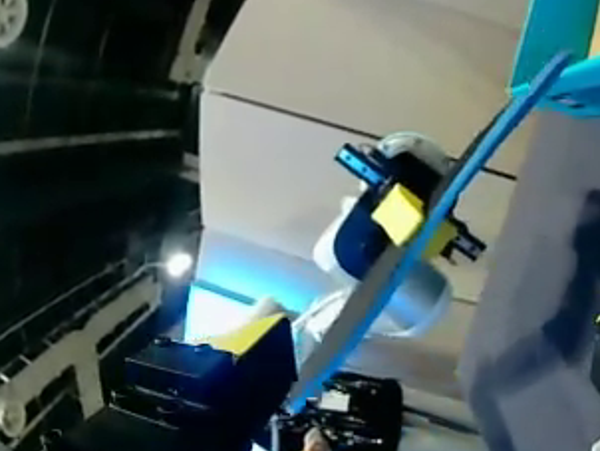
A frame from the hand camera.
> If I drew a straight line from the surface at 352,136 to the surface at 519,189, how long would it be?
Around 901 mm
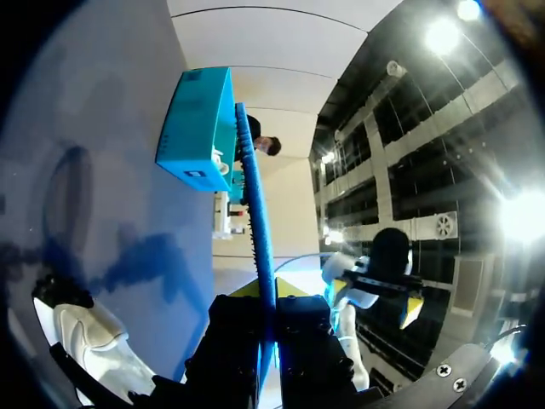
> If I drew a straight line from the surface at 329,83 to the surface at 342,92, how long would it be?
Around 3729 mm
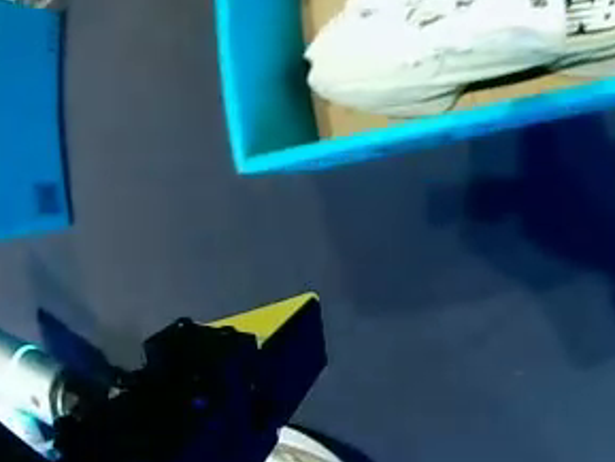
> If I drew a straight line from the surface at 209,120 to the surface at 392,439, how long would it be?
Around 379 mm
